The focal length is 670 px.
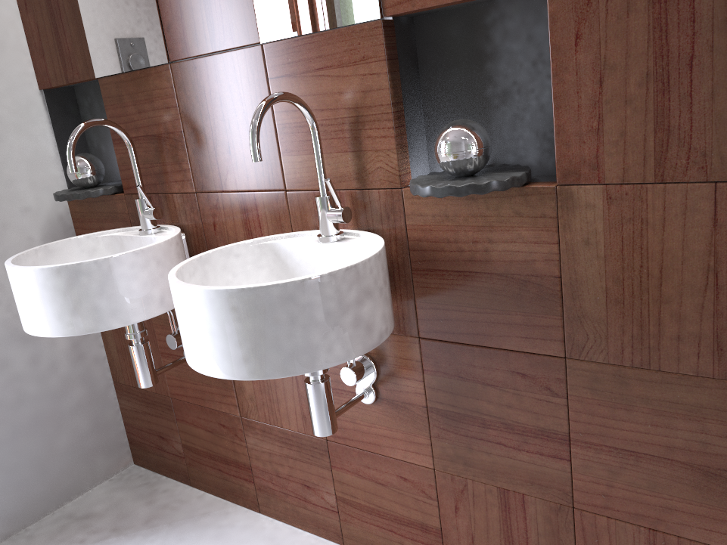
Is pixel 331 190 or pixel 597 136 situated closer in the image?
pixel 597 136

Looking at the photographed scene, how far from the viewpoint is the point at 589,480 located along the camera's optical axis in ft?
4.15

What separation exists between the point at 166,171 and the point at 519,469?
114 cm

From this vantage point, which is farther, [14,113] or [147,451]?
[147,451]

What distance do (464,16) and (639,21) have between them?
0.37m

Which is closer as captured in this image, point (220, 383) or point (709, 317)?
point (709, 317)

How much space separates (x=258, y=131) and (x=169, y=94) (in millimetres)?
556

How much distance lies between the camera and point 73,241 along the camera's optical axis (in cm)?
182

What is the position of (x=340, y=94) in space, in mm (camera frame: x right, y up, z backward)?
(-46, 358, -1349)

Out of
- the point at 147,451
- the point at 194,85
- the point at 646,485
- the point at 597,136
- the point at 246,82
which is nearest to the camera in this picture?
the point at 597,136

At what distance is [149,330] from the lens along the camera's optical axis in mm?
2031

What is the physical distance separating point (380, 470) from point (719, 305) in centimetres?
87

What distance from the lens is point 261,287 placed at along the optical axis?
43.1 inches

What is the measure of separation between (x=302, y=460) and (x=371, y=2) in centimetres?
114

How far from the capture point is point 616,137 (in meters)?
1.05

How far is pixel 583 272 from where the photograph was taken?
1.15 m

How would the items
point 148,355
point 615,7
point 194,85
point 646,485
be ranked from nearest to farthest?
point 615,7 → point 646,485 → point 194,85 → point 148,355

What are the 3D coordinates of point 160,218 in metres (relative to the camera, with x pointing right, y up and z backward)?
(-0.53, 0.14, -1.76)

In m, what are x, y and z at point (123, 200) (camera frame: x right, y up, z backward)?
(-0.68, 0.20, -1.91)

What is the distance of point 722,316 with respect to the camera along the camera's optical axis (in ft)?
3.40

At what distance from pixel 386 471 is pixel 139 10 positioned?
1.26 m

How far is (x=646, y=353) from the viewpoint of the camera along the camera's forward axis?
113cm

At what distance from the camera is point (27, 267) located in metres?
1.50
